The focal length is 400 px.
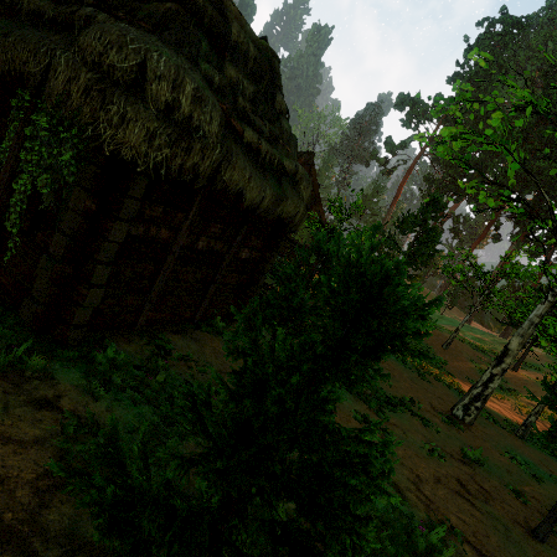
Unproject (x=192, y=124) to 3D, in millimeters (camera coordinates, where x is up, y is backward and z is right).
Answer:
(2118, -5709, -1193)

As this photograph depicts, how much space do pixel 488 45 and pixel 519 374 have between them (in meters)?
44.7

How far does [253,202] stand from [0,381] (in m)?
5.04

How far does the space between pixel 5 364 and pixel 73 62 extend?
4.04 m

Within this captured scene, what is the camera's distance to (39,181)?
20.8 ft

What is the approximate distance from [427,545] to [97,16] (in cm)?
920

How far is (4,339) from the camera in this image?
227 inches

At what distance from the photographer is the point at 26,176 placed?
6.38 m

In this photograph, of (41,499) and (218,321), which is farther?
(218,321)

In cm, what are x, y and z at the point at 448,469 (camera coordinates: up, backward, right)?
(-497, -992, 440)

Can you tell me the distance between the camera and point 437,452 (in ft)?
34.8

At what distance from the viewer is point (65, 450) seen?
4.39m

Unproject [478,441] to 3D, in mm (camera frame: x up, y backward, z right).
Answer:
(-5313, -12504, 6488)

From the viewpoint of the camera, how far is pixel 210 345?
366 inches

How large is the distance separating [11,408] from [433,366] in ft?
64.4

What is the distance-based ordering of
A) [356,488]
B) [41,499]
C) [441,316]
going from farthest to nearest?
[441,316], [41,499], [356,488]

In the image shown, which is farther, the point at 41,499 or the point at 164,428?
the point at 164,428

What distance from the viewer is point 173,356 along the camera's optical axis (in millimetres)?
7858

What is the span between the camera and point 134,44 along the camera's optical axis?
542 cm

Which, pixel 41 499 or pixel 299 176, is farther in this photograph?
pixel 299 176

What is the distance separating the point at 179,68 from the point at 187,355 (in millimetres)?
5104

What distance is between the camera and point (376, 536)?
228 inches

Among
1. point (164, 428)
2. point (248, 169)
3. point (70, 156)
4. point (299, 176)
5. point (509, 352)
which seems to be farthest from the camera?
point (509, 352)
